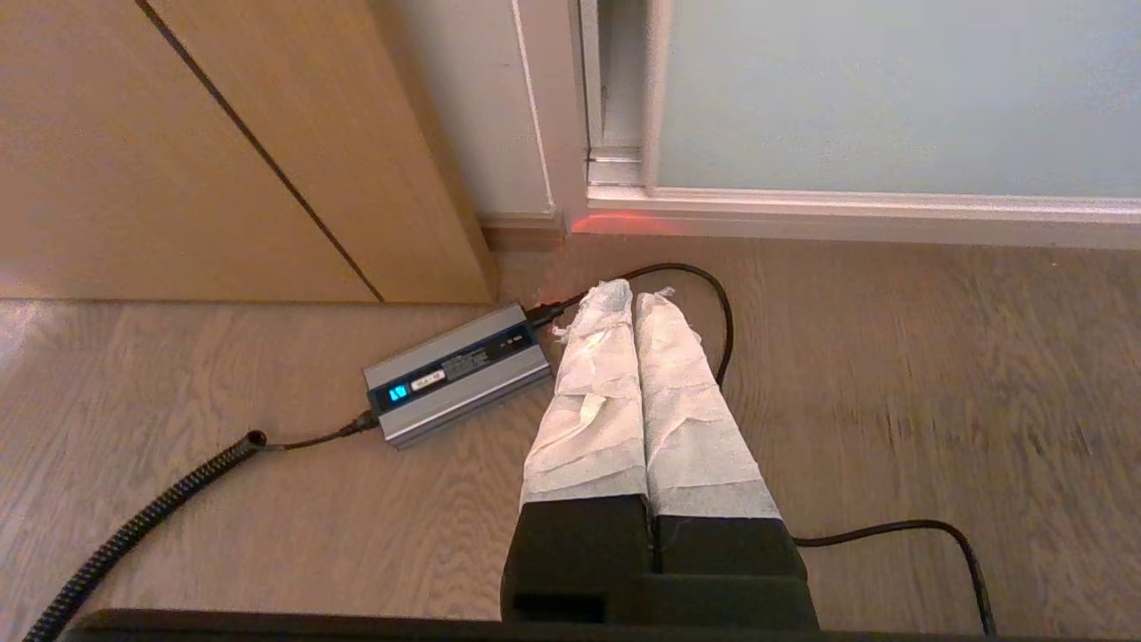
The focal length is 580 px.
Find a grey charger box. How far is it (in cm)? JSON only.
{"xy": [461, 371], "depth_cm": 74.9}
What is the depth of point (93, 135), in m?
0.529
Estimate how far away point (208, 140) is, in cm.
52.7
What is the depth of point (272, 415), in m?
0.803
